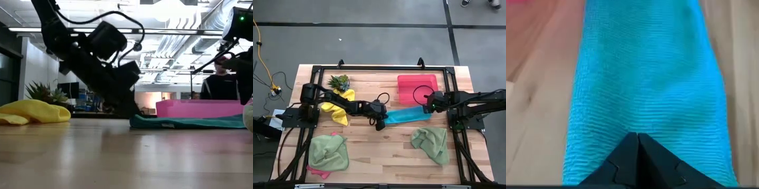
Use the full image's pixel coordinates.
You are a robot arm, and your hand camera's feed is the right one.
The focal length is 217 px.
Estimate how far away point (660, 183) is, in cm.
6.5
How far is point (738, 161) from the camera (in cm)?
12.0
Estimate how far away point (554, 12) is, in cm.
14.9
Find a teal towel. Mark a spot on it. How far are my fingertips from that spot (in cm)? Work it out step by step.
Where the fingertips would meet: at (640, 143), depth ~ 11.0 cm
Teal towel: at (649, 90), depth ~ 12.6 cm
Forward = object depth - fingertip depth = 12.6 - 11.0 = 1.6 cm
Right of the fingertips ~ 0.7 cm
Down from the fingertips ~ -2.8 cm
Distance = sqrt(forward**2 + right**2 + down**2) = sqrt(1.6**2 + 0.7**2 + (-2.8)**2) = 3.3 cm
